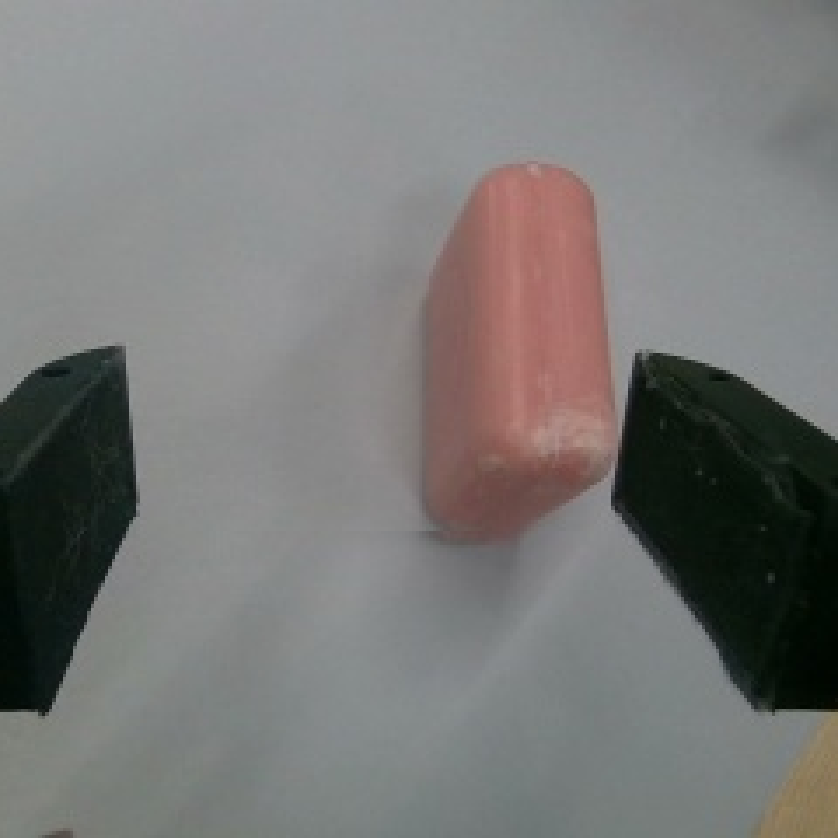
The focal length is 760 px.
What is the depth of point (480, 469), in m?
0.156
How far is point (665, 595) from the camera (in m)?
0.195
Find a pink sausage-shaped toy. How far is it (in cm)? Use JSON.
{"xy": [522, 417], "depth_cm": 14.9}
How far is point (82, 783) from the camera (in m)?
0.162
